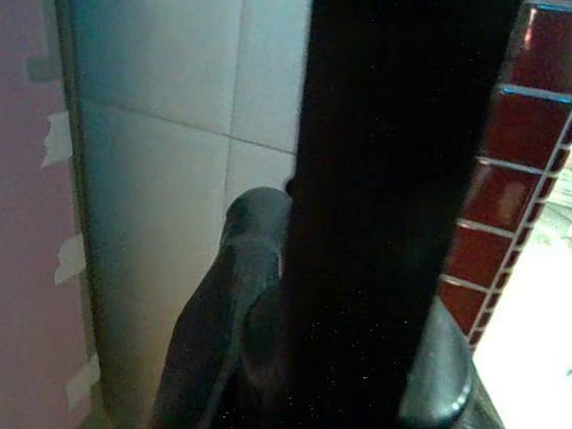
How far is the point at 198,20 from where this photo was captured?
36.4 cm

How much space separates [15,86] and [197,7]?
0.536 feet

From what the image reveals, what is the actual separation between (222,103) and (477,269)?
0.845 feet

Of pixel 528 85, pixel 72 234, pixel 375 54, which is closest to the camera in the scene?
pixel 375 54

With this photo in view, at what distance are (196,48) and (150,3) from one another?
5.9 cm

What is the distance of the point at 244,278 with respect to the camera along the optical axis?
7.0 centimetres

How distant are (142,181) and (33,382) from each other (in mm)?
216

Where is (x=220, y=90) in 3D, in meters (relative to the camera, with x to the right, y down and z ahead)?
(-0.060, -0.113, 0.381)

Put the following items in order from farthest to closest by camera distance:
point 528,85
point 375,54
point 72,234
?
point 72,234, point 528,85, point 375,54

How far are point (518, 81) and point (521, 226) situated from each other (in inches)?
4.10

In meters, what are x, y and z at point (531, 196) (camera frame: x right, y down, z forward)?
(0.173, -0.013, 0.306)

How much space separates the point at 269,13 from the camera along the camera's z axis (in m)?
0.336

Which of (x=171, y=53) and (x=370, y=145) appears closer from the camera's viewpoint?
(x=370, y=145)

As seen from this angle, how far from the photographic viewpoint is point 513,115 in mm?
289

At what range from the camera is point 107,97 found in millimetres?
436

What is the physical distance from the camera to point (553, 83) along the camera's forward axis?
27.4cm

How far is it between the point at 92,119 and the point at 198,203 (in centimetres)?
15.3

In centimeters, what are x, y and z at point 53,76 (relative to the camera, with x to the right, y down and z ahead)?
(-17.1, -10.1, 30.3)

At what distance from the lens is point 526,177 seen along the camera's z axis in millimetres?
302

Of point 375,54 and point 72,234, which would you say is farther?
point 72,234

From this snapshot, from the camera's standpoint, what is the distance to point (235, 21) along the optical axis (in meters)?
0.350

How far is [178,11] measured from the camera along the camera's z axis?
36.8 centimetres

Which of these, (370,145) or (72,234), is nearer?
(370,145)
